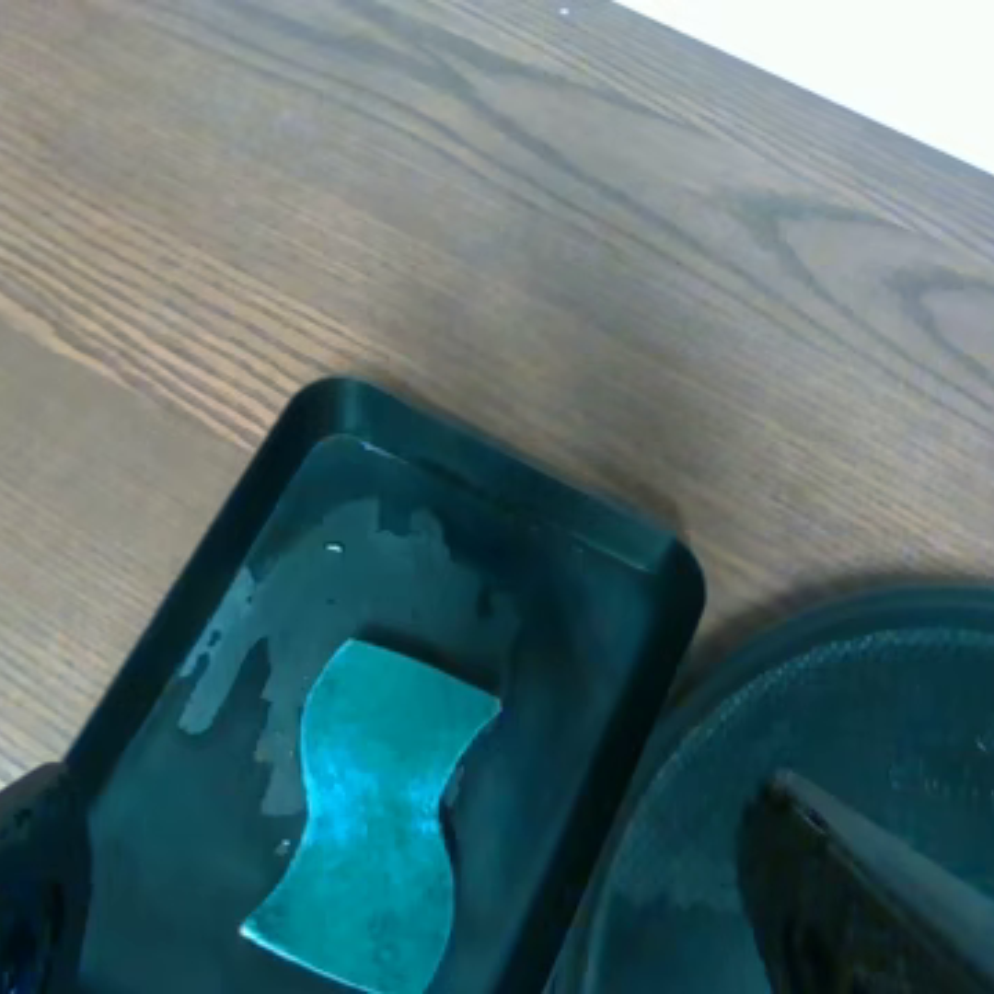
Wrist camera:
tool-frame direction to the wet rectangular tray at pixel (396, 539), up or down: down
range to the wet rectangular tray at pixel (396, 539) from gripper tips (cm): 30.1
